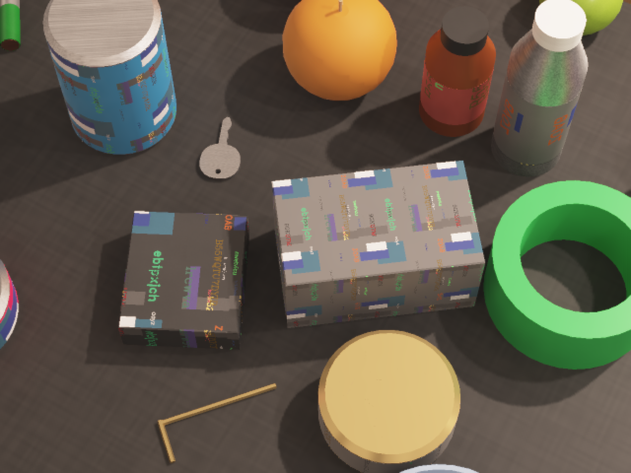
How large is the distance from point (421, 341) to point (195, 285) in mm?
146

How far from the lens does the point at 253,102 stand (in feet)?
2.954

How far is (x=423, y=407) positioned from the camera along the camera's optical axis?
75.5 cm

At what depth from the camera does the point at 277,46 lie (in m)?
0.924

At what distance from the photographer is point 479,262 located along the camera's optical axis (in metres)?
0.770

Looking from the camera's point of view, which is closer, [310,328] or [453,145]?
[310,328]

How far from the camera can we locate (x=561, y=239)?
84.8 centimetres

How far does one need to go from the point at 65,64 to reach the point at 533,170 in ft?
1.042

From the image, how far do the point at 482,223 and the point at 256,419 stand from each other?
0.203m

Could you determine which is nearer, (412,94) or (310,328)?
(310,328)

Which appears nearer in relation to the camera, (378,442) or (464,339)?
(378,442)

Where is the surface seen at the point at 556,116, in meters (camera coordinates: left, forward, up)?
(-0.153, 0.808, 0.076)

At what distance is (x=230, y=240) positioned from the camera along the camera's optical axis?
2.682ft

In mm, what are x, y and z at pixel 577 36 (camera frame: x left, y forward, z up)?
(-155, 755, 118)

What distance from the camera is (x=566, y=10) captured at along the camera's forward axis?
0.761m

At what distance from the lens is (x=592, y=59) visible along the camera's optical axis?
918 millimetres

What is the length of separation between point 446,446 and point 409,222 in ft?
0.453
